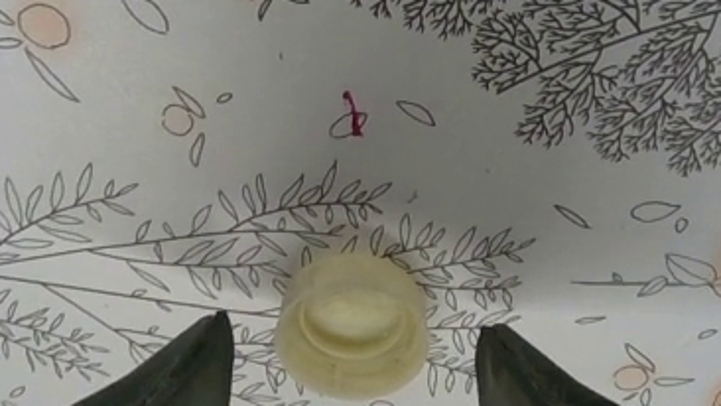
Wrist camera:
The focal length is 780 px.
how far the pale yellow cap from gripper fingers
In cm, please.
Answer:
about 0.7 centimeters
